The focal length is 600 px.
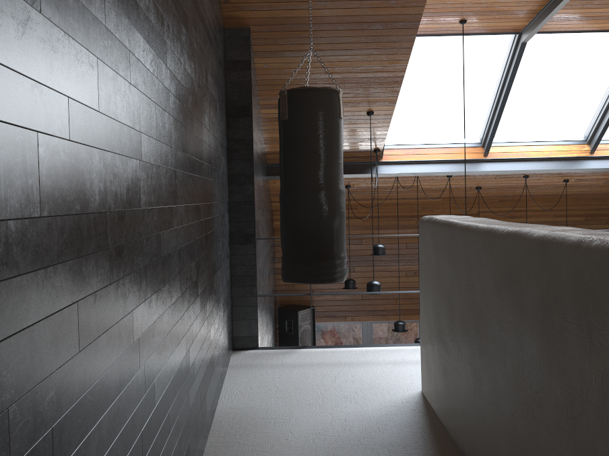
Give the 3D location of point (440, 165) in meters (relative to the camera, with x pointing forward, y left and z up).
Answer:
(7.36, -1.67, 0.78)

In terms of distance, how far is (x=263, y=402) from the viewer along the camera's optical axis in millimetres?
3640

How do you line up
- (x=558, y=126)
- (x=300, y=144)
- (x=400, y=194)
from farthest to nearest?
(x=400, y=194) → (x=558, y=126) → (x=300, y=144)

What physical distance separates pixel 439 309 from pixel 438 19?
353 cm

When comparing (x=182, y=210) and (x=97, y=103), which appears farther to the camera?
(x=182, y=210)

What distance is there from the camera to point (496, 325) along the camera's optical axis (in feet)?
7.62

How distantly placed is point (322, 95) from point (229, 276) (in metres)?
1.71

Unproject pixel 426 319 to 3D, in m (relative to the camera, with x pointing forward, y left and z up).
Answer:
(3.59, -0.72, -0.55)

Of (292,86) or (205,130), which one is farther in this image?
(292,86)

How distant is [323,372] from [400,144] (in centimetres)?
393

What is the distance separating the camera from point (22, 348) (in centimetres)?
89

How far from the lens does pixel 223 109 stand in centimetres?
458

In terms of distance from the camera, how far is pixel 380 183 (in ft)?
26.3

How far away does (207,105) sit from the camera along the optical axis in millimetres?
3460

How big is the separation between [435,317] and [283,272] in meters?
1.06

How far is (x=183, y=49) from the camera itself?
256 cm

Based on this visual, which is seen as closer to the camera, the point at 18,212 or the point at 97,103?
the point at 18,212

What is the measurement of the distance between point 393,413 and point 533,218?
22.4 feet

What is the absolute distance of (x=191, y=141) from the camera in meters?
2.75

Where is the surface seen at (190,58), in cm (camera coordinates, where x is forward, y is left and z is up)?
(279, 54, 80)

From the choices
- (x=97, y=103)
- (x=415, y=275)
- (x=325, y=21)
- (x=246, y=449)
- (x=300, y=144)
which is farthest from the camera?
(x=415, y=275)

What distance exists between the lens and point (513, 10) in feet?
18.3

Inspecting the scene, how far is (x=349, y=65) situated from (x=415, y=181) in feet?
9.63
